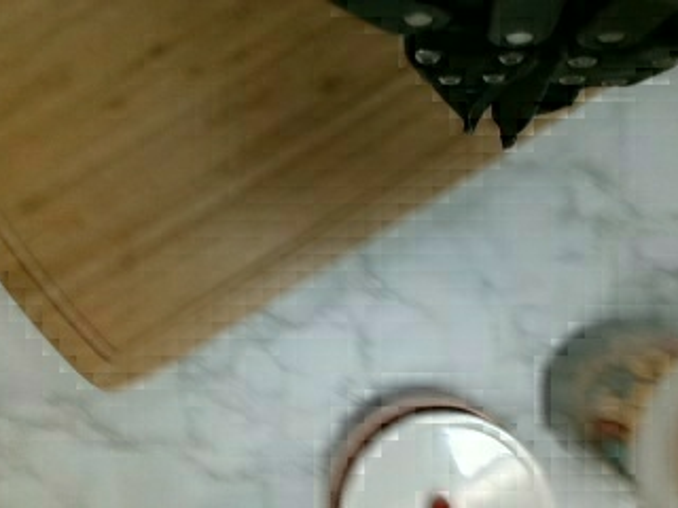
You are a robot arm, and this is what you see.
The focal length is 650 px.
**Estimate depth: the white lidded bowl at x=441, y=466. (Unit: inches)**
About 14 inches.

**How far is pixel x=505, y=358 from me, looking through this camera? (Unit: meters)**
The depth is 0.42 meters.

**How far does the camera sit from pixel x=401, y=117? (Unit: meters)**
Maybe 0.40 meters.

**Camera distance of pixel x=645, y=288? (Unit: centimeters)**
Close to 41 centimeters.

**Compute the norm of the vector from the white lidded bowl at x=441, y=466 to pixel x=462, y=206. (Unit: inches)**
Straight line: 6 inches.

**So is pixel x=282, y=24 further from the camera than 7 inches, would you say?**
yes

